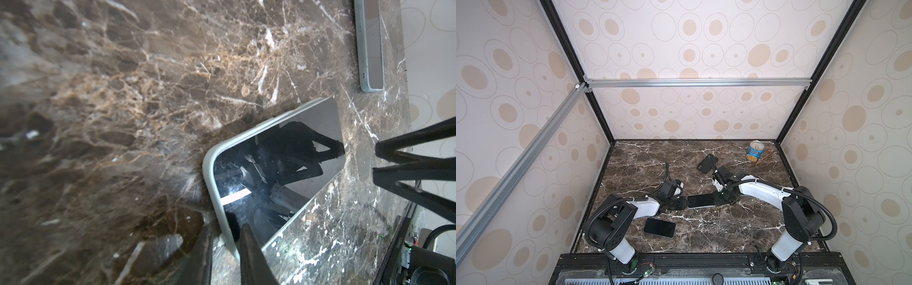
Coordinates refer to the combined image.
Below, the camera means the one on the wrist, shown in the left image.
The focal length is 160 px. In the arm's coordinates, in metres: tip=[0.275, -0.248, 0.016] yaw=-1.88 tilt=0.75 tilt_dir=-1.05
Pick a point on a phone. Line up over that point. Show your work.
Phone: pixel (283, 172)
Going straight down, the gripper lands at: (224, 235)
Offset right in the picture ≈ 0.048 m
Offset up in the picture ≈ 0.032 m
Picture right, in the arm's axes = (cos(yaw), sin(yaw)) = (cos(-1.88), sin(-1.88)) = (-0.304, -0.953)
Picture up, in the arm's axes = (-sin(yaw), cos(yaw)) = (0.953, -0.304)
Move = offset right × picture right + offset up × picture up = 0.048 × (-0.304, -0.953) + 0.032 × (0.953, -0.304) = (0.016, -0.055) m
Goal = tip + move = (0.275, -0.248) + (0.016, -0.055) = (0.291, -0.303) m
Length of the move = √(0.016² + (-0.055)²) = 0.057 m
Already lined up (within 0.02 m)? 0.057 ≥ 0.02, so no
